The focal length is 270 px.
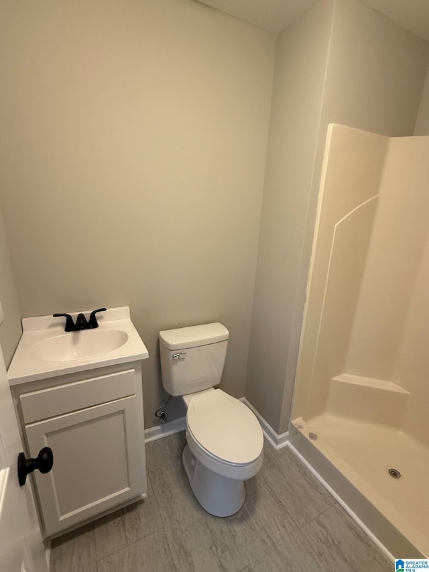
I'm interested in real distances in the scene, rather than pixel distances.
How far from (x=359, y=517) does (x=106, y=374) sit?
1413 millimetres

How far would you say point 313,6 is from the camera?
4.11ft

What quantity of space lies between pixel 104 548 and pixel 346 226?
6.41 ft

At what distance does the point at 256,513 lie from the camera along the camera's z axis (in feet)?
4.49

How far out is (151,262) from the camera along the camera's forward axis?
149 centimetres

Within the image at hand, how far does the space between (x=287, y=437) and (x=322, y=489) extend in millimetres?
336

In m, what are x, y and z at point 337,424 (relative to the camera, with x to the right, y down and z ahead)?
(0.83, 0.94, 1.83)

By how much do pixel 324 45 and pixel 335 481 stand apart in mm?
2141

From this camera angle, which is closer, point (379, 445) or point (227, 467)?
point (227, 467)

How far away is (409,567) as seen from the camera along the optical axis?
3.68 ft

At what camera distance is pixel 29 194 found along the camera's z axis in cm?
117

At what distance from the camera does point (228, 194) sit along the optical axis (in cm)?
159

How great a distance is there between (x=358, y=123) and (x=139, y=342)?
1.52 meters

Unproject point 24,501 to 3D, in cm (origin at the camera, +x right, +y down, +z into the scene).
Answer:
(-40, 46, 57)

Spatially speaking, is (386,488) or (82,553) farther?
(386,488)

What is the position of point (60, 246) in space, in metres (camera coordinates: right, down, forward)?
(-0.73, -0.19, 1.28)

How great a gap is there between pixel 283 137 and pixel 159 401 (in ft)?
5.69

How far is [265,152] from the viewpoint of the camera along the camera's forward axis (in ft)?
5.32

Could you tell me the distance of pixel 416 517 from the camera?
1.32 metres

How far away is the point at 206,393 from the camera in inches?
61.6

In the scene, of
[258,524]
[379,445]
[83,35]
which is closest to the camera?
[83,35]

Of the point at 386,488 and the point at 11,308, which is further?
the point at 386,488

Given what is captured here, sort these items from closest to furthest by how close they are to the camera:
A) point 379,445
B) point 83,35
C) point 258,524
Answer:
point 83,35
point 258,524
point 379,445
